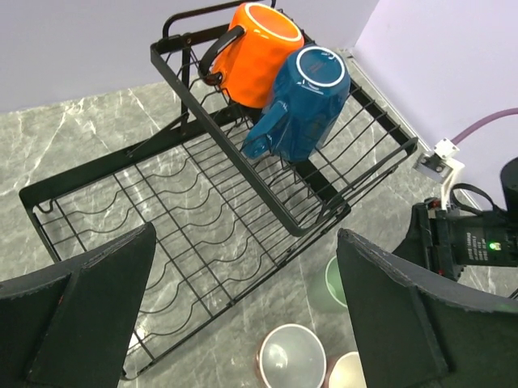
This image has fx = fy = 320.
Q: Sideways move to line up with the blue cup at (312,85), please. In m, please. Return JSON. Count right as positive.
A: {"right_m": 0.052}
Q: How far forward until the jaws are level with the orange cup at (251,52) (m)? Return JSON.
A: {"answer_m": 0.246}
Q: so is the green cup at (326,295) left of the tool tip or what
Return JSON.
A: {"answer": false}
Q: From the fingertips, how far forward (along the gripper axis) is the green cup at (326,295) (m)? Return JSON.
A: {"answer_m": 0.108}
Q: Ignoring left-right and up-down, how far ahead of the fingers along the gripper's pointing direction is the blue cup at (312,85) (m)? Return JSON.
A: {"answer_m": 0.179}
